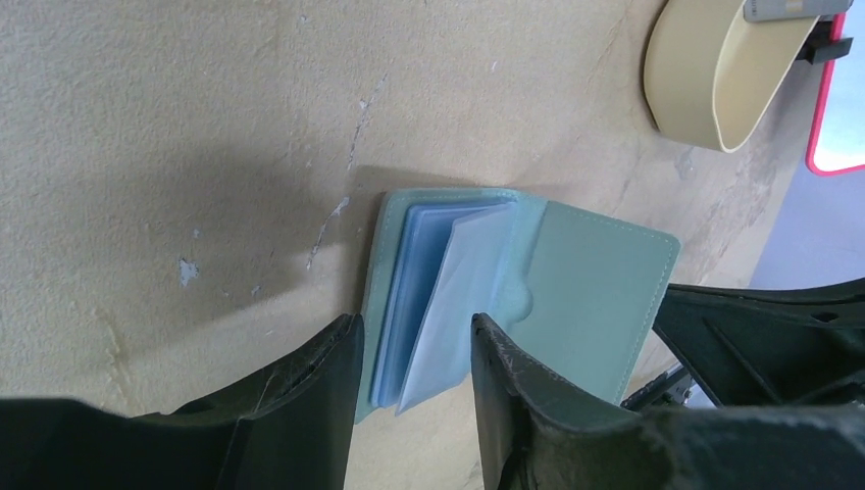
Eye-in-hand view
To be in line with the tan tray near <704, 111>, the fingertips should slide 5.9 inches to the right.
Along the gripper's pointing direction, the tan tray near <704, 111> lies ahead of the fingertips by 5.1 inches.
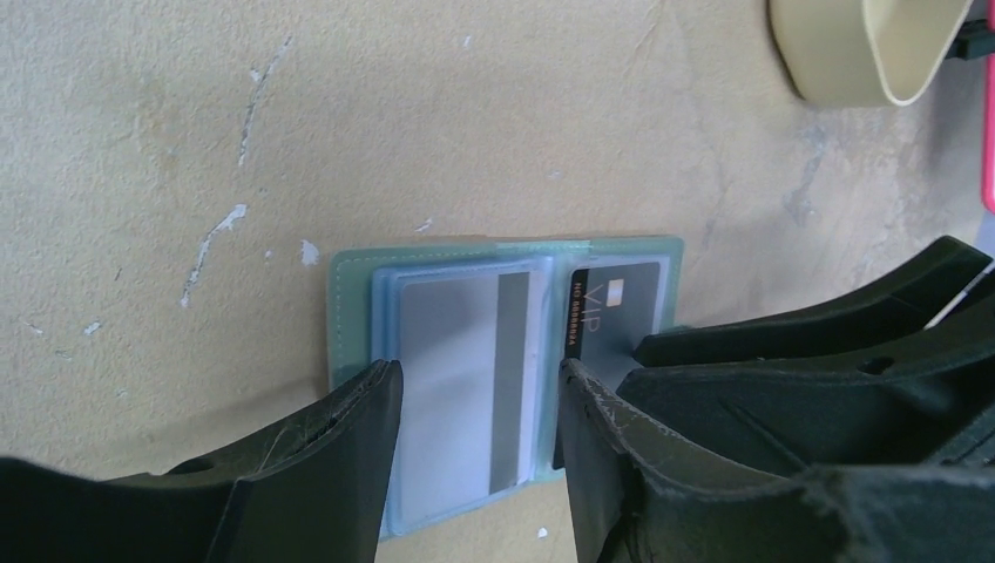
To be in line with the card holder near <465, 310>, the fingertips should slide 0.2 inches to the left.
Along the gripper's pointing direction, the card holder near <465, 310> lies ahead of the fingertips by 1.0 inches.
